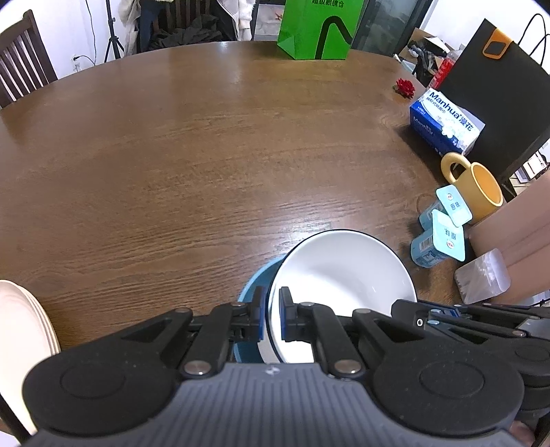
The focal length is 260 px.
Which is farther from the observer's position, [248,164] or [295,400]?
[248,164]

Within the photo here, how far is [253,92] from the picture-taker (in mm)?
440

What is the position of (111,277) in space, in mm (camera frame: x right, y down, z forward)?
(-192, 58, 256)

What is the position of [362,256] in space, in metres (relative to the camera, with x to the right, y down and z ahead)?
(0.066, 0.020, 0.182)

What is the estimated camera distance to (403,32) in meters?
1.81

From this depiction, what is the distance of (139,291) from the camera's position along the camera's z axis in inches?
10.13

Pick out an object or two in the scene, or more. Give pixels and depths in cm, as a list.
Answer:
- brown wooden worktop [192, 144]: 36.0 cm
- green paper bag [319, 29]: 47.1 cm

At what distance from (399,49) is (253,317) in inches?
117.21

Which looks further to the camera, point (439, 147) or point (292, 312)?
point (439, 147)

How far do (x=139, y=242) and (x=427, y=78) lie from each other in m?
1.57

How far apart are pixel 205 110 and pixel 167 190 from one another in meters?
0.17

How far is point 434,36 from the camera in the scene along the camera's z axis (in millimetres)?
1690

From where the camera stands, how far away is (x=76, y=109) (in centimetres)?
36.7

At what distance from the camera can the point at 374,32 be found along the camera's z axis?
1886mm

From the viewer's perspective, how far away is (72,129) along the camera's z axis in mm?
344

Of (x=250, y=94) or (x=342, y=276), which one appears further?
(x=250, y=94)

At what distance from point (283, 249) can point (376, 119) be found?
0.36 m

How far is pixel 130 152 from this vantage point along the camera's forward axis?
337 millimetres
